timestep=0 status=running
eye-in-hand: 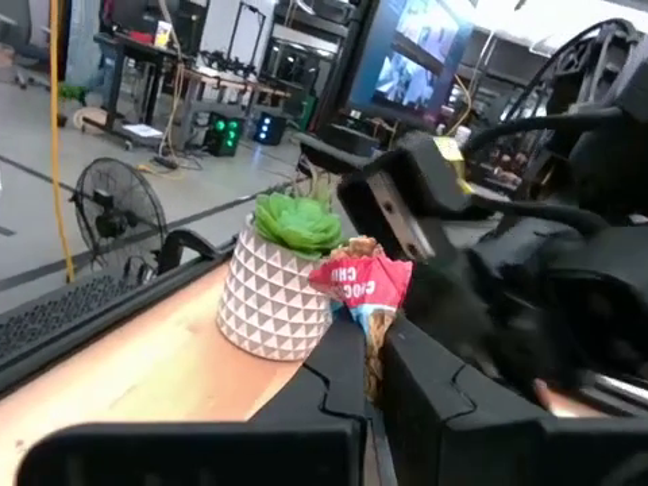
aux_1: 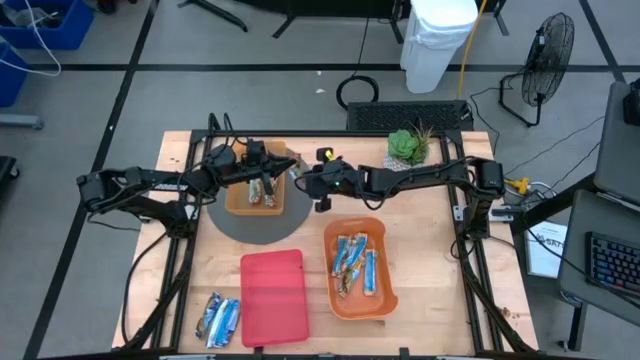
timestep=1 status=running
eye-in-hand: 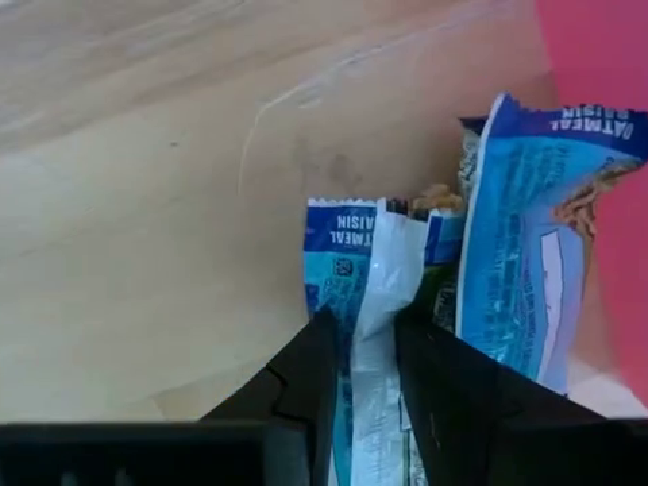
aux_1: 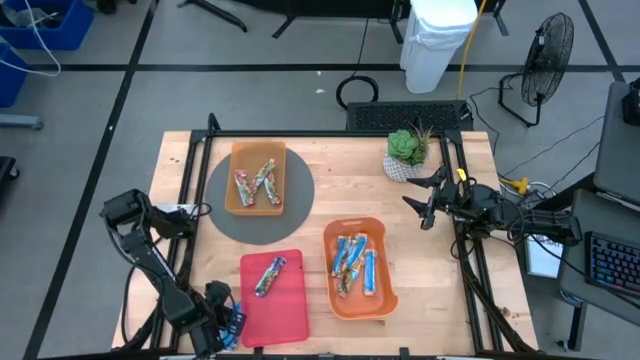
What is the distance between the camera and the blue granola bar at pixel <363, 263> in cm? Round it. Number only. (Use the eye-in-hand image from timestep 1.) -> 9
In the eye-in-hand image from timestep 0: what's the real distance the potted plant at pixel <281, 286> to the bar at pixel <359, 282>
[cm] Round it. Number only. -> 33
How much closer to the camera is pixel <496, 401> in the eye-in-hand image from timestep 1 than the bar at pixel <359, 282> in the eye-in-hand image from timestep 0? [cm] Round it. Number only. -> 4
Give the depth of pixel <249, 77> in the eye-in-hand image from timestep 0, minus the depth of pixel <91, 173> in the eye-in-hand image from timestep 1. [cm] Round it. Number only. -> 462
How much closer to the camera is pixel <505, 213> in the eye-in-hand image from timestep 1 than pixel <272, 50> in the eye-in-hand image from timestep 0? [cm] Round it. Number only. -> 469
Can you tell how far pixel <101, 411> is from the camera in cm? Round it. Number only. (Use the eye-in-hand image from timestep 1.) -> 12
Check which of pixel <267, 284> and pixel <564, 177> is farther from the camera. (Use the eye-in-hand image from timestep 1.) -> pixel <267, 284>
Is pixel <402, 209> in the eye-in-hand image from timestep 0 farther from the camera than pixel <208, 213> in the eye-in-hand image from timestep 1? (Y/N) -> Y
